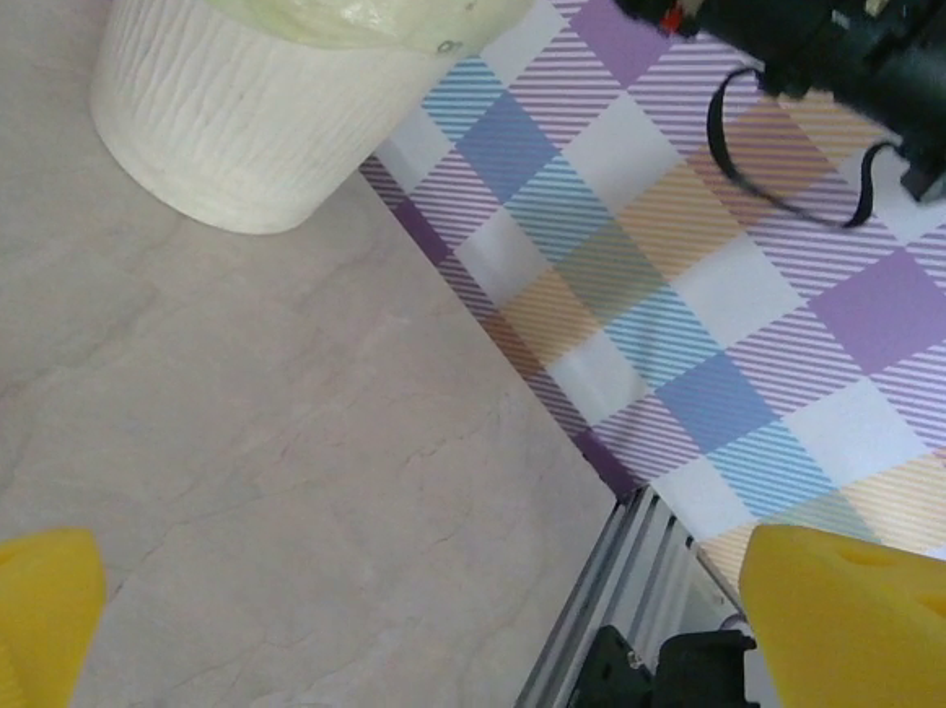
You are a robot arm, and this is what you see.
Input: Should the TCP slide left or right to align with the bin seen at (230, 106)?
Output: Left
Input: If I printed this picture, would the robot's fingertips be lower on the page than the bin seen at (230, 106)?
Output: Yep
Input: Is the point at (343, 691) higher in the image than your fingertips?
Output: Nope
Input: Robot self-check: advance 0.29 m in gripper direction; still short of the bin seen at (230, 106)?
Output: Yep
